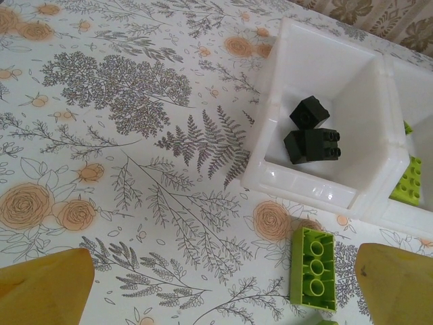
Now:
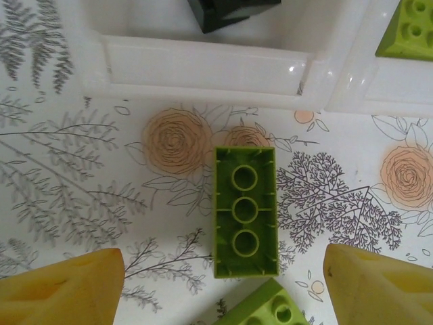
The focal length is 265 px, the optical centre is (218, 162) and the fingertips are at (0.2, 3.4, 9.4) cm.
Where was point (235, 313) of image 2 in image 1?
out of view
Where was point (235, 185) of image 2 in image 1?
[312, 251]
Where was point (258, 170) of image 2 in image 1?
[322, 246]
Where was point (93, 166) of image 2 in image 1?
[224, 224]
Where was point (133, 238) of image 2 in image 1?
[243, 275]
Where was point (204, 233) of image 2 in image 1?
[284, 280]
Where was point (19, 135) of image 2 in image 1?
[186, 197]
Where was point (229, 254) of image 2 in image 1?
[308, 292]
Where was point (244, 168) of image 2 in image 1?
[316, 243]
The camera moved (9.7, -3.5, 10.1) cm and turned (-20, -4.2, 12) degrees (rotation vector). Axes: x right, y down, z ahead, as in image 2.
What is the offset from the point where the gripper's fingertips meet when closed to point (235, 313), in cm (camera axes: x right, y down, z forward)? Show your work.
Same point in image 1: out of view, so can't triangulate
Depth ≈ 13.8 cm
Right of the camera = (x - centre x) * depth / focal length = (235 - 218) * 13.8 / 265 = 0.9 cm
Down from the camera = (y - centre y) * depth / focal length = (313 - 162) * 13.8 / 265 = 7.9 cm
From the fingertips = (right, down, depth) - fingertips = (0.9, 7.9, 13.8) - (0.2, 3.4, 9.4) = (0.7, 4.5, 4.4) cm
Between the fingers? no
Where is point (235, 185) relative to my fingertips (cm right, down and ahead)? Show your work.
Same point in image 1: (312, 251)
Lens distortion: small
Corrected for the turn = (312, 251) rotated by (20, 4.2, -12) degrees = (337, 134)
Parallax in x = 337 - 235 = 102 px
Pixels from centre = 337 - 218 = 119 px
Depth = (focal length * move right - pixels from centre * move ahead) / parallax = (265 * 9.7 - 119 * 10.1) / 102 = (2570.5 - 1201.9) / 102 = 1368.6 / 102 = 13.4 cm
Right of the camera = (x - centre x) * depth / focal length = (235 - 218) * 13.4 / 265 = 0.9 cm
Down from the camera = (y - centre y) * depth / focal length = (185 - 162) * 13.4 / 265 = 1.2 cm
From the fingertips = (right, down, depth) - fingertips = (0.9, 1.2, 13.4) - (0.2, 3.4, 9.4) = (0.7, -2.2, 4.0) cm
Between the fingers? no
